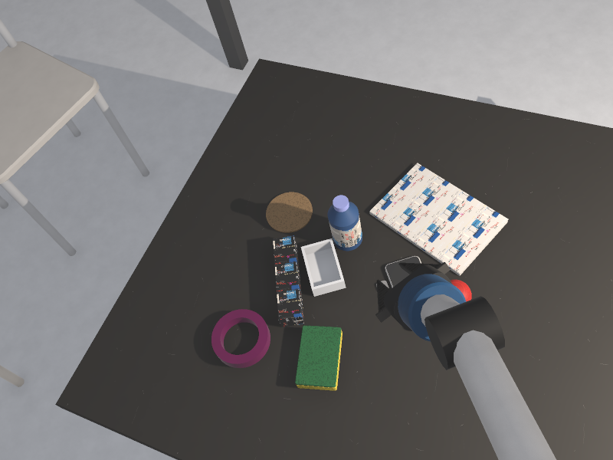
**Question:** I need to know if the book located at x=439, y=218 is closer than 1.7 metres to the camera. Format: JSON
**Answer:** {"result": true}

**Question:** How far into the scene is the coaster located at x=289, y=212, counting from the camera? (in m) Format: JSON
**Answer:** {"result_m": 1.38}

**Question:** What distance separates the point at x=464, y=151 from the camera? (in m) Format: JSON
**Answer:** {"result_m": 1.39}

**Question:** The point at x=17, y=251 — depth? (in m) Format: JSON
**Answer:** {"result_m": 2.24}

